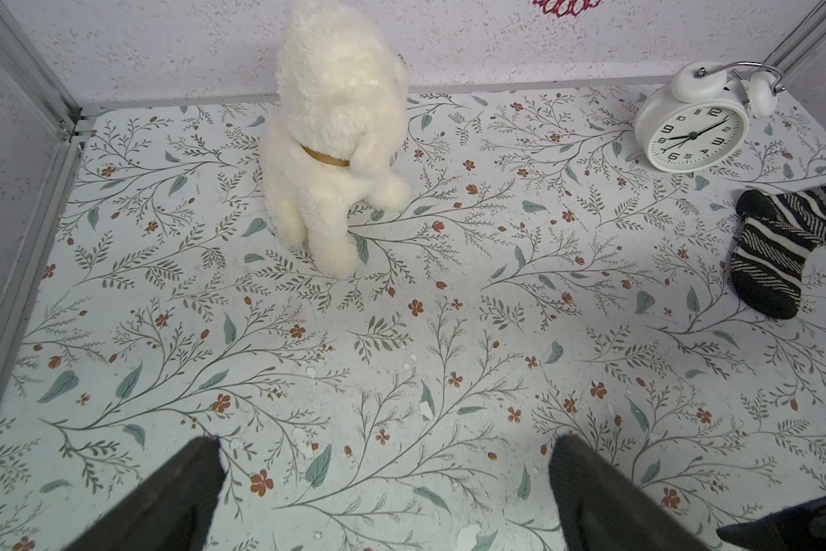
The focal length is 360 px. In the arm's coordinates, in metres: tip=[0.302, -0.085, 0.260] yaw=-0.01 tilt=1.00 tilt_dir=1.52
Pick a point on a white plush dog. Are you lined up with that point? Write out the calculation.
White plush dog: pixel (335, 136)
Where the gripper would land if lowered straight down: (375, 470)
Gap right in the picture: about -0.039 m
Gap up in the picture: about 0.207 m
Picture right, in the arm's axes = (cos(yaw), sin(yaw)) = (cos(-0.01), sin(-0.01)) = (1.000, -0.010)
Picture up, in the arm's axes = (-sin(yaw), cos(yaw)) = (0.010, 1.000)
Move = gap right * picture right + gap up * picture up = -0.039 * (1.000, -0.010) + 0.207 * (0.010, 1.000) = (-0.037, 0.207) m
New position = tip + move = (0.302, -0.085) + (-0.037, 0.207) = (0.265, 0.122) m
Length of the move = sqrt((-0.037)^2 + 0.207^2) = 0.210 m
Lined up (within 0.02 m)? 0.210 >= 0.02, so no
